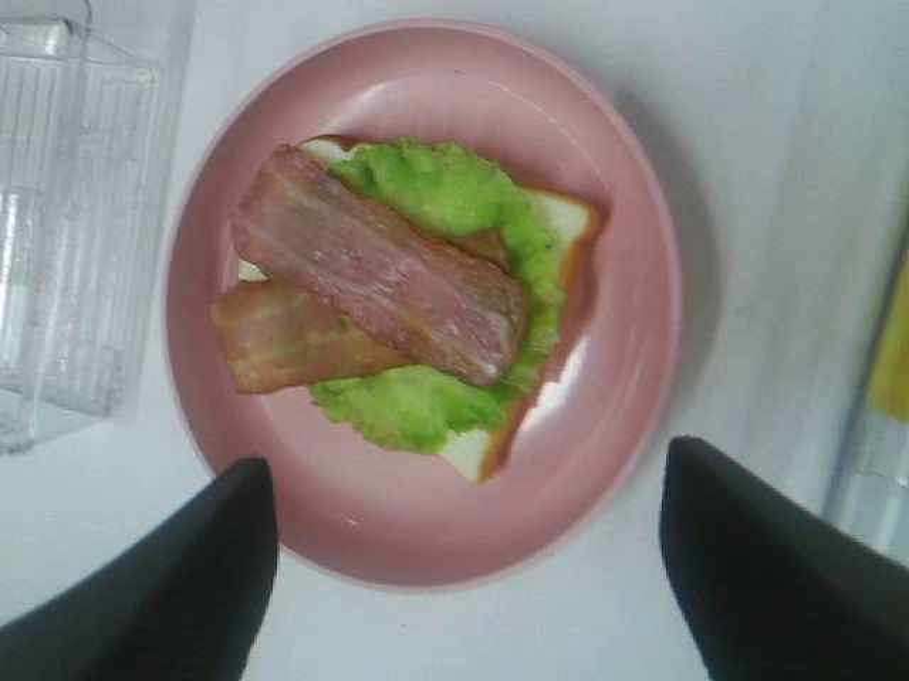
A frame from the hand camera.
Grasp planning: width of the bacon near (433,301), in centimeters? Around 4.2 centimeters across.
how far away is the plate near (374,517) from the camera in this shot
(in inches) 11.2 inches, roughly.
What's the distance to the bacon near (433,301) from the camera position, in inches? Roughly 9.7 inches.
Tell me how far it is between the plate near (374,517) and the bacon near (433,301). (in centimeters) They're about 9.7 centimeters apart.
